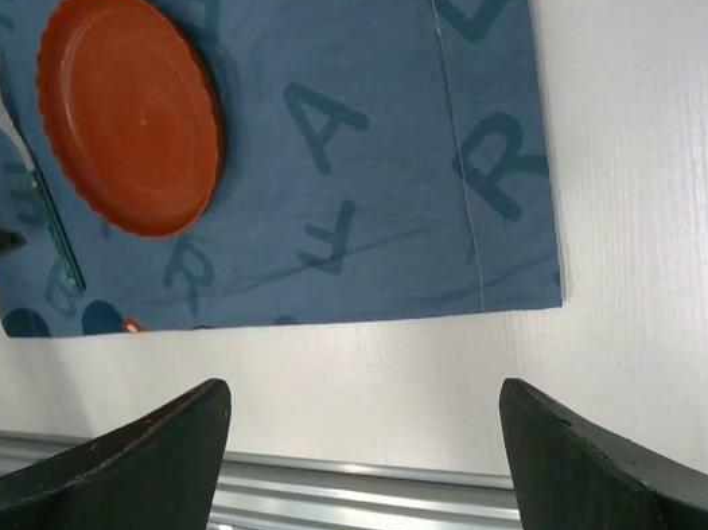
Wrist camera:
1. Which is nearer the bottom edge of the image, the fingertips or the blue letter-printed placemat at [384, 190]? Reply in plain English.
The fingertips are closer to the bottom edge than the blue letter-printed placemat at [384, 190].
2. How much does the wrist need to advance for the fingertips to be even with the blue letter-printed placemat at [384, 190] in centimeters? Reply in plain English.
Roughly 20.2 centimeters.
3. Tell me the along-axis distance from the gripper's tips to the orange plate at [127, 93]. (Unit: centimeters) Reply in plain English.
Around 30.0 centimeters forward.
